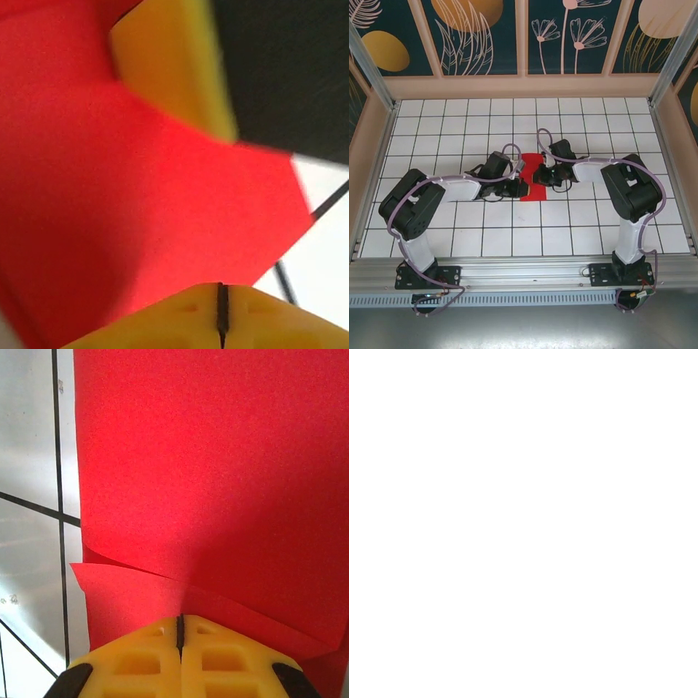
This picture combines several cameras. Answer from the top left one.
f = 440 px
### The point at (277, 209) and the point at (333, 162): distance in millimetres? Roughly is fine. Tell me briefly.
Somewhere around 64 mm.

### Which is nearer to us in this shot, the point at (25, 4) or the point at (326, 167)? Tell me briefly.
The point at (25, 4) sits closer.

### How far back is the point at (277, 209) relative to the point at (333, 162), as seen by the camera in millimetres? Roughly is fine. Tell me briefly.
63 mm, approximately.

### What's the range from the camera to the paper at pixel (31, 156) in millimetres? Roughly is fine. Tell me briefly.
Depth: 102 mm.

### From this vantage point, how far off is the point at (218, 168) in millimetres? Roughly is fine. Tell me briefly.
About 132 mm from the camera.

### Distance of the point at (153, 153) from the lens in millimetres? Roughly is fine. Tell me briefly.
Around 119 mm.

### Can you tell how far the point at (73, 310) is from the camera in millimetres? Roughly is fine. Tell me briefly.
The point at (73, 310) sits about 108 mm away.

